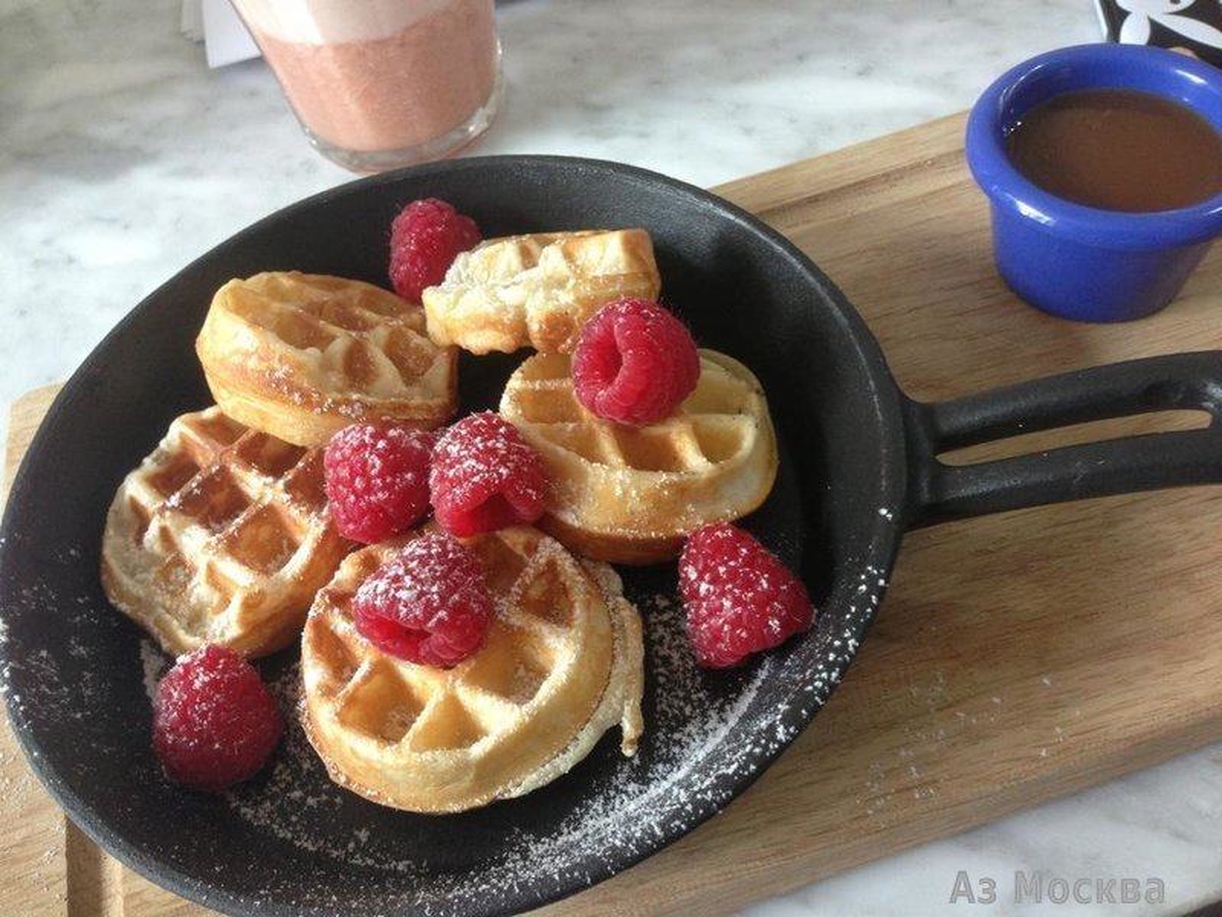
Work out how far the red raspberry near (214, 720) is from the camera's viewpoint. No need to be exact. -> ~29 centimetres
Check whether the distance from the camera to the raspberry on pan edge near (738, 596) is below 60 centimetres. True or false? -> true
Is the golden brown waffle near (488, 693) at less than 60 centimetres from the camera? True or false? -> true
How much distance separates the camera from point (999, 654)? No need to be exact. -> ~30 centimetres
